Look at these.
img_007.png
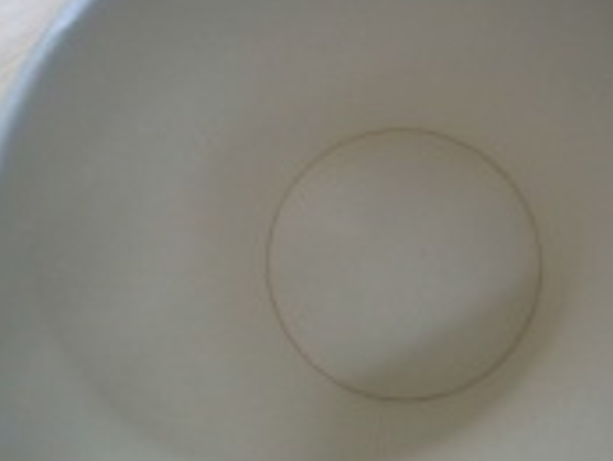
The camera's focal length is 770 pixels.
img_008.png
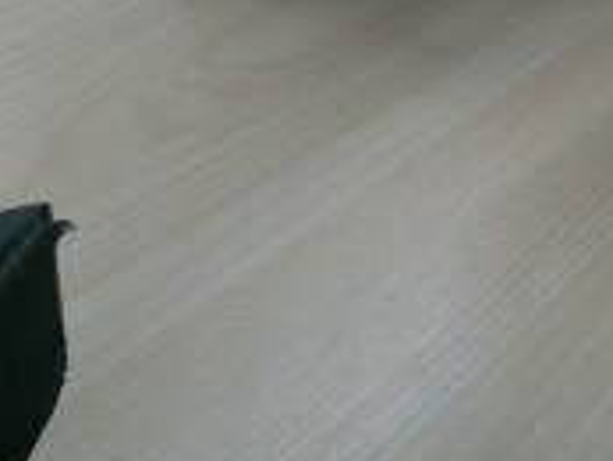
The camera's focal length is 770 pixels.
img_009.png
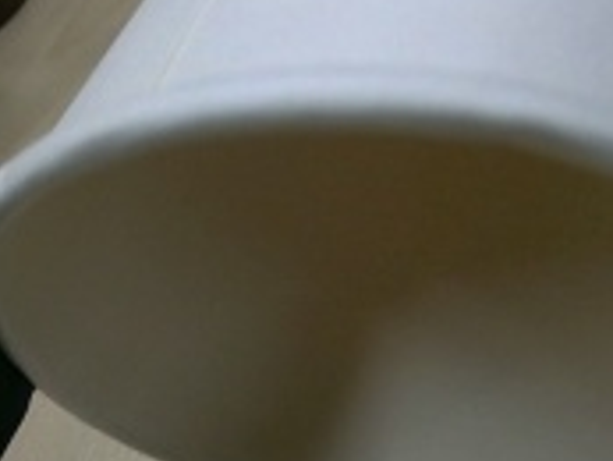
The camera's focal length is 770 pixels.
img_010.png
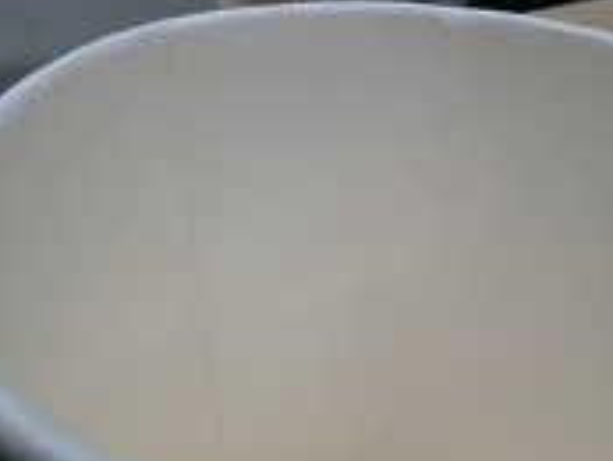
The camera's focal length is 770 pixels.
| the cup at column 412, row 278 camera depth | 13.2 cm |
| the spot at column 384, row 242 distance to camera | 13.1 cm |
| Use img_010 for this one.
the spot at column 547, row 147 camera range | 11.0 cm |
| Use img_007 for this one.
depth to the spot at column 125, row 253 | 9.1 cm |
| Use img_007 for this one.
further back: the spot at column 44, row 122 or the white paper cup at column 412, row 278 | The white paper cup at column 412, row 278 |
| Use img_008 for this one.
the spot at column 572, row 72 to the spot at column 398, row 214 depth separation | 3.8 cm |
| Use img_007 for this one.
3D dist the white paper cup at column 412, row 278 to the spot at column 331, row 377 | 2.1 cm |
